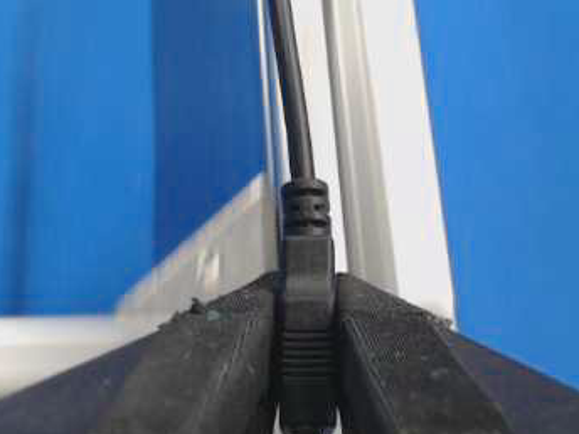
1. Please report the distance between the lens and the point at (536, 47).
26 cm.
2. How far away from the viewer does the point at (14, 105) sit?
23 cm.
3. Give me the depth of the point at (231, 101).
24 cm.
4. What is the depth value of the point at (458, 86)?
25 cm.
